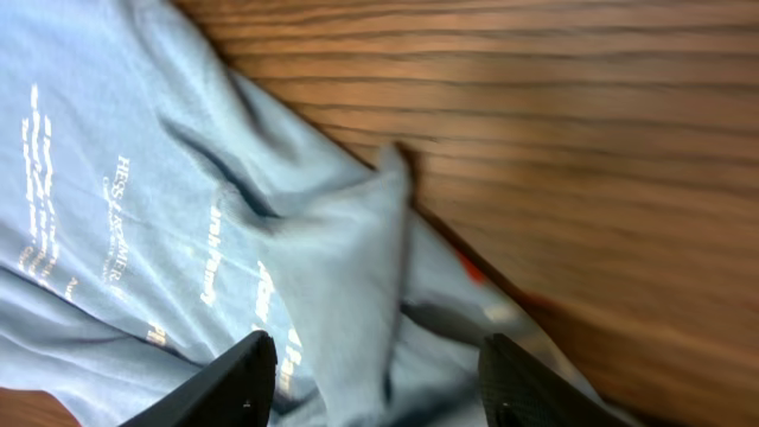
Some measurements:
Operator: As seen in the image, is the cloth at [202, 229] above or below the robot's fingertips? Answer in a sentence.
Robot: The cloth at [202, 229] appears above the robot's fingertips in the image.
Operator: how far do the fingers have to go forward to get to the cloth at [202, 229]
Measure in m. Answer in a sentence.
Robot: The approach-axis offset between the TCP and the cloth at [202, 229] is 0.097 m.
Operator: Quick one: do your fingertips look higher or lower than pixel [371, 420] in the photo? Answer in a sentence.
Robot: In the photo, the fingertips appear higher than pixel [371, 420].
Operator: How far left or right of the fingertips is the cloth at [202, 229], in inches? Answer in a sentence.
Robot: The off-center distance of the cloth at [202, 229] from the gripper centerline is 3.4 in to the left.
